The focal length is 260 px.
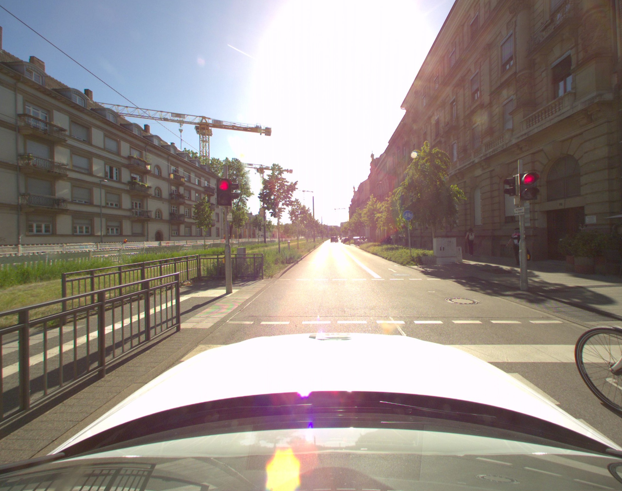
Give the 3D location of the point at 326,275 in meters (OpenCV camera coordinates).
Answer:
(0.66, 1.21, 10.39)

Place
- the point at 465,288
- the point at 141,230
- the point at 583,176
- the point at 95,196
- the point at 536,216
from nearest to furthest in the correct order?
the point at 465,288, the point at 583,176, the point at 536,216, the point at 95,196, the point at 141,230

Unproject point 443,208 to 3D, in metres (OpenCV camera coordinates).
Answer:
(7.53, -2.10, 13.97)

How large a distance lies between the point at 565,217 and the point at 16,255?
27.2 metres

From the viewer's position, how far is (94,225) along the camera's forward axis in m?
28.6

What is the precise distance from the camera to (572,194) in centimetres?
1061

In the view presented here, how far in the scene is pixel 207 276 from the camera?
10.0 metres

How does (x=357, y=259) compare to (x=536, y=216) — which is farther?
(x=357, y=259)

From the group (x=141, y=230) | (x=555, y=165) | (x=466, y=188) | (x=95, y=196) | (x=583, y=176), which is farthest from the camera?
(x=141, y=230)

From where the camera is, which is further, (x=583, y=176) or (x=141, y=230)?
(x=141, y=230)

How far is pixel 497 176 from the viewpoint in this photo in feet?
49.8

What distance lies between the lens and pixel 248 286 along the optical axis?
26.6 ft

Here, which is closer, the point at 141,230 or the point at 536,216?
the point at 536,216

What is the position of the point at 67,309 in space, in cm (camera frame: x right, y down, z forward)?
(-515, 134, 583)

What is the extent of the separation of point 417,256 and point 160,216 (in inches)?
1487

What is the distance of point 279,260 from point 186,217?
123 ft

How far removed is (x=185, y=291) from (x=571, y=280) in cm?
1170

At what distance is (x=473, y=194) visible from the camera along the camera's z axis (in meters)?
18.3

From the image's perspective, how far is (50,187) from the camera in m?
24.4

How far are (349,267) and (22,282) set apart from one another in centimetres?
1360

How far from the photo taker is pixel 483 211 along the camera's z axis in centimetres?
1686

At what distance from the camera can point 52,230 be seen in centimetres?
2463

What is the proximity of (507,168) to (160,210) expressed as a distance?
41656 millimetres
